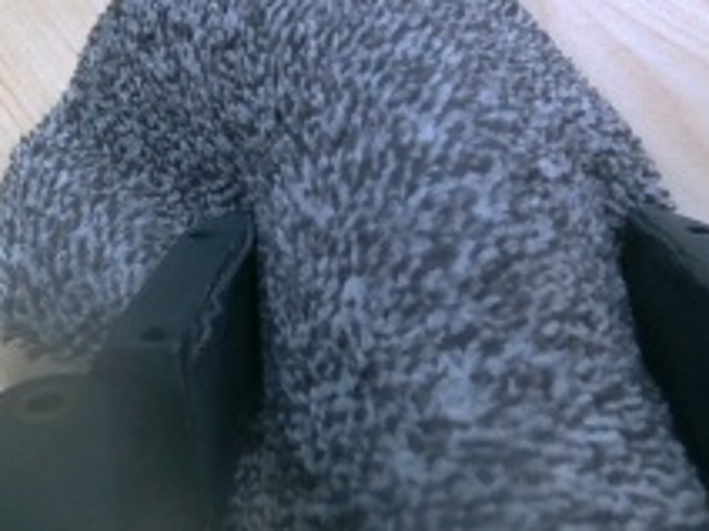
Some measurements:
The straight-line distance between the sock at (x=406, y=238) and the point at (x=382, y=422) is 1.8 cm.
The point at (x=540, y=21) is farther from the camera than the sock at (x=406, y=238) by 7.4 cm.
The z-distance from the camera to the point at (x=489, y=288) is 7.0 cm.
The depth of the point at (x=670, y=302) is 7.8 cm.
